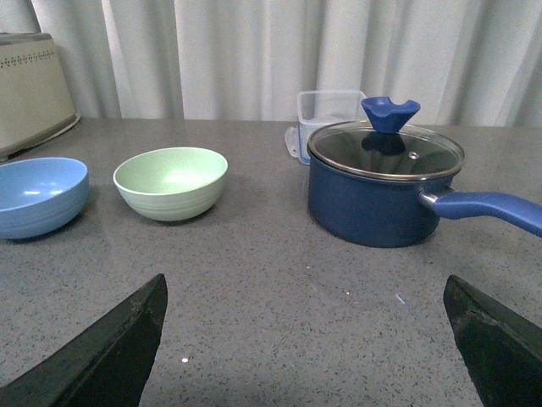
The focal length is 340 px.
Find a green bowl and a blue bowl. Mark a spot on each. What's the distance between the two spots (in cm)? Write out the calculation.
Green bowl: at (168, 184), depth ≈ 46.5 cm
Blue bowl: at (29, 195), depth ≈ 43.5 cm
Difference in the image plane ≈ 17.4 cm
Depth difference = 46.5 - 43.5 = 3.0 cm
Total distance = √(difference in the image plane² + depth difference²) = √(17.4² + 3.0²) = 17.7 cm
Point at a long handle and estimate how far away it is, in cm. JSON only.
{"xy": [452, 203], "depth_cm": 29.4}
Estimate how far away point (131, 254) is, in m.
0.356
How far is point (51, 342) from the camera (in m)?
0.262
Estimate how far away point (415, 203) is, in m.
0.329
